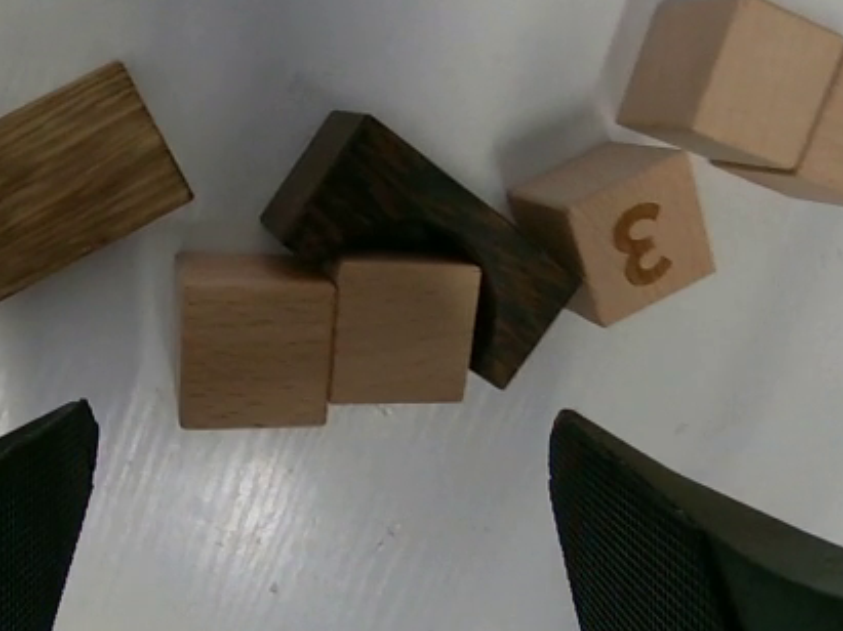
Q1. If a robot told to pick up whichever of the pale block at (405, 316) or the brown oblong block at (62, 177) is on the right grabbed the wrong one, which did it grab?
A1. the brown oblong block

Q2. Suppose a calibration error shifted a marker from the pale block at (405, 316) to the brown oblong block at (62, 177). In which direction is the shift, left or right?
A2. left

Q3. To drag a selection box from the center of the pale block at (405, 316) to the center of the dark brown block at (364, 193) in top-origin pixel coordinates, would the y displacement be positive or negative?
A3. negative

